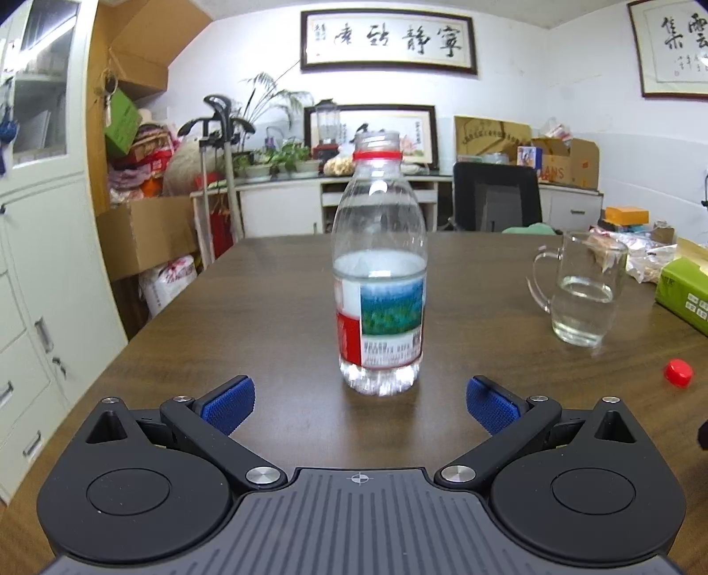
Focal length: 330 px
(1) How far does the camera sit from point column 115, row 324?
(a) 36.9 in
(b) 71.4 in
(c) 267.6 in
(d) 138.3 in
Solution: (a) 36.9 in
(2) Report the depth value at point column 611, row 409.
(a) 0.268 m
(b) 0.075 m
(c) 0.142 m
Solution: (b) 0.075 m
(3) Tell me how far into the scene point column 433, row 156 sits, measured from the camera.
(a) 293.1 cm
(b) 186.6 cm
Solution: (b) 186.6 cm
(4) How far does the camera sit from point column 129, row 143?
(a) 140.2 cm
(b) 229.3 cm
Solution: (a) 140.2 cm
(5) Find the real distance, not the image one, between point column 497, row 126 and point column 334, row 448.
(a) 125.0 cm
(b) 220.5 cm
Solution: (b) 220.5 cm
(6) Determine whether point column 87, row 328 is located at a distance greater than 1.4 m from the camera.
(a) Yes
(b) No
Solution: (b) No
